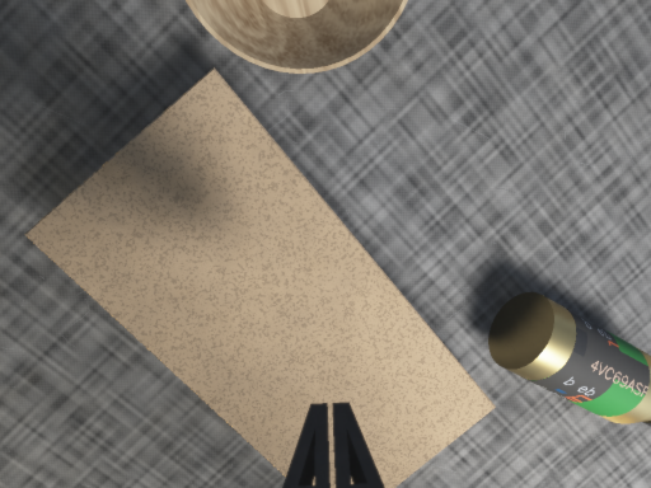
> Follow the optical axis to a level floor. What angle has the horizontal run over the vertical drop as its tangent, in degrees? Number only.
13
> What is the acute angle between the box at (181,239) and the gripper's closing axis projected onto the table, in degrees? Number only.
52
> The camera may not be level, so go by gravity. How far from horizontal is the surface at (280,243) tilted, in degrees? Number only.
0
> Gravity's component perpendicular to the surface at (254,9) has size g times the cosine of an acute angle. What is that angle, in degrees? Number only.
44
